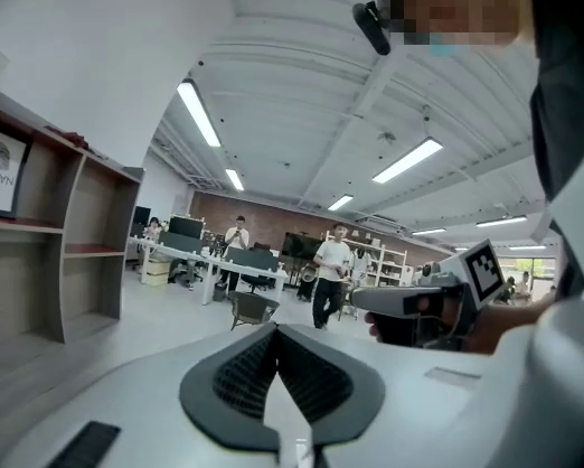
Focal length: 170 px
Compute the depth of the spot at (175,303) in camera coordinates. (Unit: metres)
2.01 m
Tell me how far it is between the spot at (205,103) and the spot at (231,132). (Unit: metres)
0.72 m
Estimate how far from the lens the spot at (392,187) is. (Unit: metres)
3.42 m
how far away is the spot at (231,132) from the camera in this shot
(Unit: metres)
2.61 m
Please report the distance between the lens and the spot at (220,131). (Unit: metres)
2.58 m
